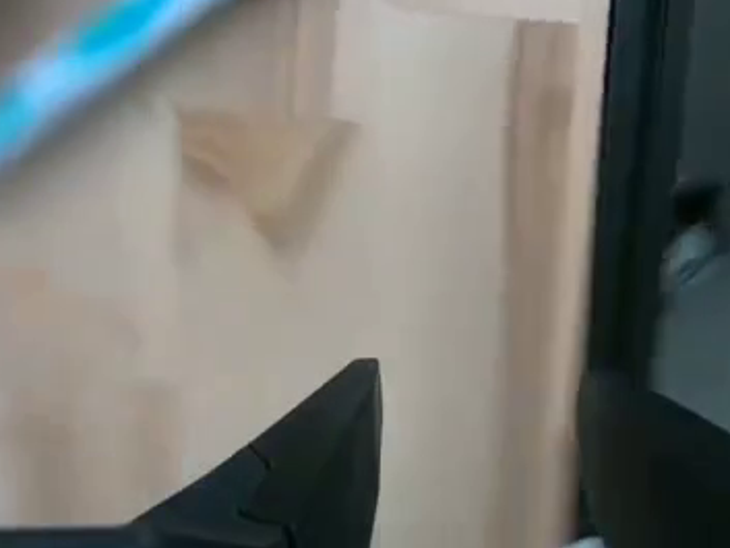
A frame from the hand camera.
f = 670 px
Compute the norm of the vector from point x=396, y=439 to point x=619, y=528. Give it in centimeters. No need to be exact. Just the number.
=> 8
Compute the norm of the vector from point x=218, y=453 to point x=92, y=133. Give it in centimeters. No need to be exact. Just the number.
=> 8
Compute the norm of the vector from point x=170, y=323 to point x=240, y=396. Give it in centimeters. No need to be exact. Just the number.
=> 2
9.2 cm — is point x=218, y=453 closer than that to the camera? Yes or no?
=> no
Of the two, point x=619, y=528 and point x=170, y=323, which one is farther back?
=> point x=170, y=323
